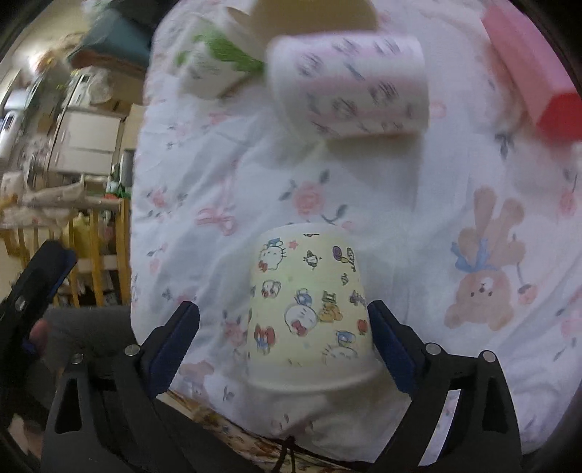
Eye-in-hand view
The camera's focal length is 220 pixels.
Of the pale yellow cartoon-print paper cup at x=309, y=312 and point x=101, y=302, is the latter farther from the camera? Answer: yes
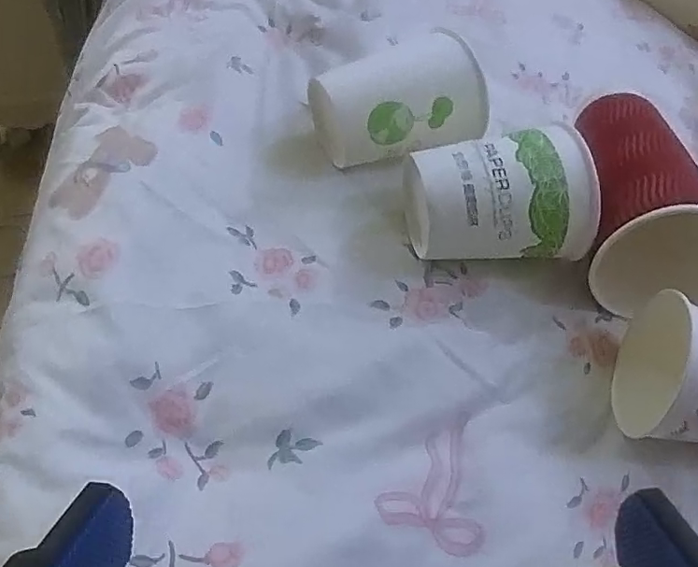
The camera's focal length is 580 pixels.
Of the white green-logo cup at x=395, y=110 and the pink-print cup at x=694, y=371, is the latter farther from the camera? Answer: no
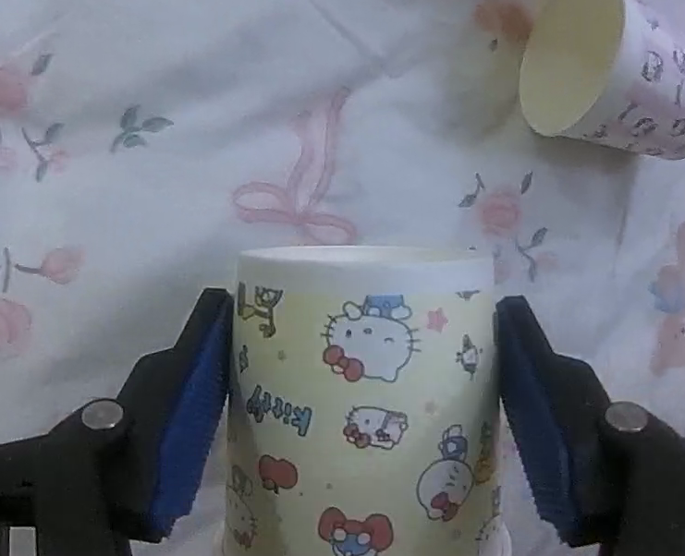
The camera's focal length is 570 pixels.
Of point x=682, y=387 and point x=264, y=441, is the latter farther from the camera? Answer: no
